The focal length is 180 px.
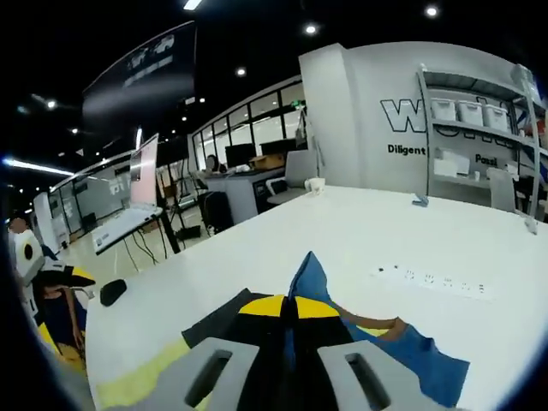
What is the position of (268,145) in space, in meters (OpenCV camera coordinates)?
(-0.335, -1.487, 3.679)

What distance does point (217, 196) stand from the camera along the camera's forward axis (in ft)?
8.02

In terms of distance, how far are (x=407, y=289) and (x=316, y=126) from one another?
2.50m

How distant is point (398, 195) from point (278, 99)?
11.922 ft

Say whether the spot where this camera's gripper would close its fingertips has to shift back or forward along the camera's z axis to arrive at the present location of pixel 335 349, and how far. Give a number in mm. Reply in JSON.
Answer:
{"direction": "back", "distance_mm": 74}

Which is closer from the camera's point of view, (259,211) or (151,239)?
(259,211)

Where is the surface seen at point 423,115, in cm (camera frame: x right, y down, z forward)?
(175.5, -125.3, 151.2)

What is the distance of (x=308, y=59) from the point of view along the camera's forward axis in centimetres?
195.1

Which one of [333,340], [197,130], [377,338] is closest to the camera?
[333,340]

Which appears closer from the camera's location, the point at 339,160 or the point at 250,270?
the point at 250,270

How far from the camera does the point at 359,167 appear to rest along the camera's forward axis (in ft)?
7.29

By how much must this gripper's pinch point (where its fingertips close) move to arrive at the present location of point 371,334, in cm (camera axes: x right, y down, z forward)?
(10.4, 10.4, 5.3)

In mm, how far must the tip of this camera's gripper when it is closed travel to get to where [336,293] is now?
187

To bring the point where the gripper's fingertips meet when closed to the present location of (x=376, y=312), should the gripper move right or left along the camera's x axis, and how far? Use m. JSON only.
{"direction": "right", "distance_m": 0.129}

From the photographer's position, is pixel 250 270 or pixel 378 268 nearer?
pixel 378 268

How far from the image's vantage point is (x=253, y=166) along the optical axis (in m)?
2.27

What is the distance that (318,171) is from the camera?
2415 mm

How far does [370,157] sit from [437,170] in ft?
3.60

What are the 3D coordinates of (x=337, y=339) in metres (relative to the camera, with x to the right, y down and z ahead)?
(0.023, 0.054, 0.063)

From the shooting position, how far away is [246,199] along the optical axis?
224.4 centimetres

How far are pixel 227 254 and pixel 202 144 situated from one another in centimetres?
642.7

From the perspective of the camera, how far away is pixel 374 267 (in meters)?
0.32

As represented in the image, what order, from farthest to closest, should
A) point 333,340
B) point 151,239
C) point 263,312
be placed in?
point 151,239
point 263,312
point 333,340

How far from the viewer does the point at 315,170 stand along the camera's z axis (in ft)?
7.06

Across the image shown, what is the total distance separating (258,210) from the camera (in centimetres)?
221.2

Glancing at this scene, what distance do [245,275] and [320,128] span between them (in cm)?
242.1

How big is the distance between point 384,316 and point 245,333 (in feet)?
0.79
